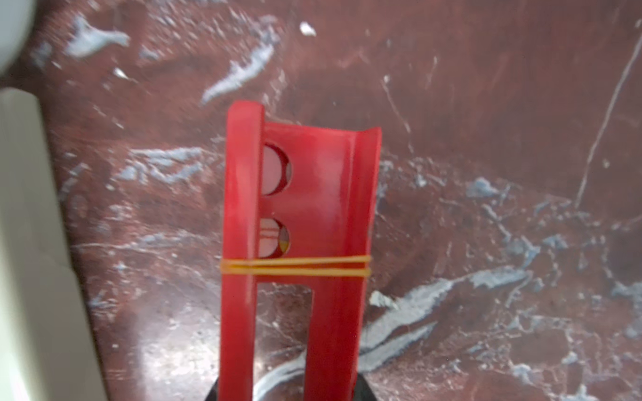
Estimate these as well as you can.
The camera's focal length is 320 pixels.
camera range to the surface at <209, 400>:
8 centimetres
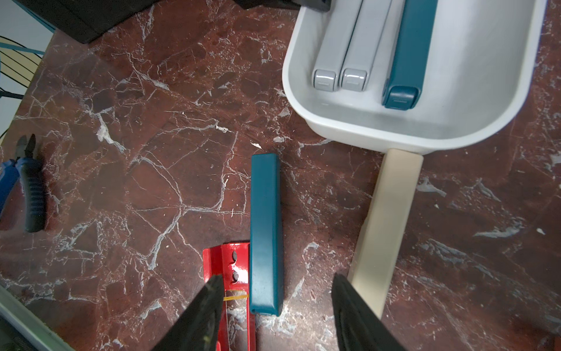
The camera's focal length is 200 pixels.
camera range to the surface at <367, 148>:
19 centimetres
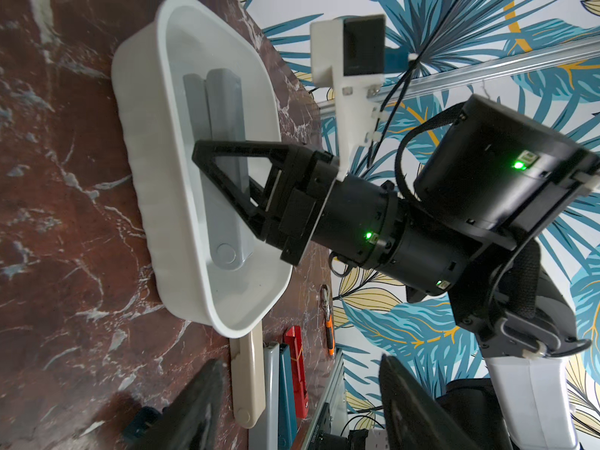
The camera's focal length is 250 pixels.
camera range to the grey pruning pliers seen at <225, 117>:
18 centimetres
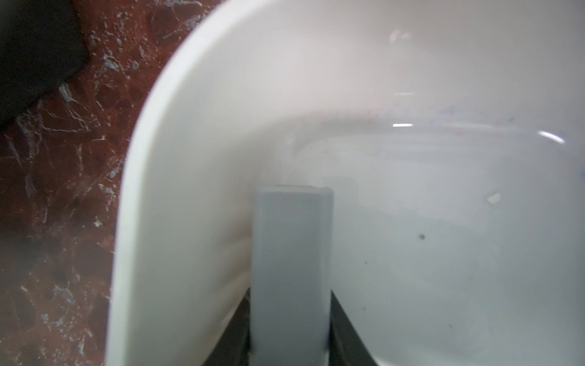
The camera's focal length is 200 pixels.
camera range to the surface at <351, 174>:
10 centimetres
